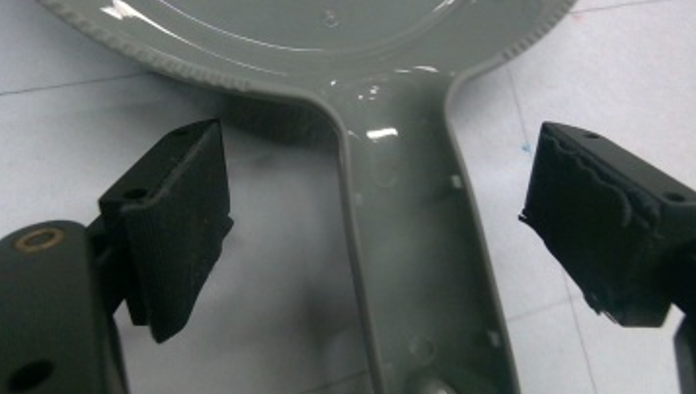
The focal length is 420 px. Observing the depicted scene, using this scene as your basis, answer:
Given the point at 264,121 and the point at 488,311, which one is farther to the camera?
the point at 264,121

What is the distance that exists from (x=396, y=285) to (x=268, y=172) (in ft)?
0.154

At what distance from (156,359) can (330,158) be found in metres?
0.069

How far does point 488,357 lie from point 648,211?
43 millimetres

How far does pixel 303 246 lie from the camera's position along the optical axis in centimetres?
11.7

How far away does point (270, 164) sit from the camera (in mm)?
117

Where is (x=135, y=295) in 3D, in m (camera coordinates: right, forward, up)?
(-0.037, 0.075, -0.017)

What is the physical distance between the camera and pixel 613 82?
0.144 meters

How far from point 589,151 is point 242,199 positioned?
0.276 ft

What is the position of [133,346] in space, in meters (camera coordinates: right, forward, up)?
(-0.053, 0.106, -0.037)

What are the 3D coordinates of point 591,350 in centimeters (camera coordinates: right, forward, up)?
(7.7, 13.3, -4.8)

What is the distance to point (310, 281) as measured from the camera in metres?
0.117

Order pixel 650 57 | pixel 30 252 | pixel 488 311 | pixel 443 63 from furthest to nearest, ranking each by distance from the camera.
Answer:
1. pixel 650 57
2. pixel 443 63
3. pixel 488 311
4. pixel 30 252

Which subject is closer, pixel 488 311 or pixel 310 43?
pixel 488 311

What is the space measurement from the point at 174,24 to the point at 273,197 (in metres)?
0.050

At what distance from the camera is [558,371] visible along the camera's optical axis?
0.130 metres

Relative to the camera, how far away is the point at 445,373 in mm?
94

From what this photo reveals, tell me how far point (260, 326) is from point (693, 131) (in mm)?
163

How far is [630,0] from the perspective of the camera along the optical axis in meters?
0.149

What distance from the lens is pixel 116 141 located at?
10.9cm

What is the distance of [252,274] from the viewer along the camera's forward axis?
0.373 ft

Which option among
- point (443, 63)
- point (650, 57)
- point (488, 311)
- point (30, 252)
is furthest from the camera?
point (650, 57)
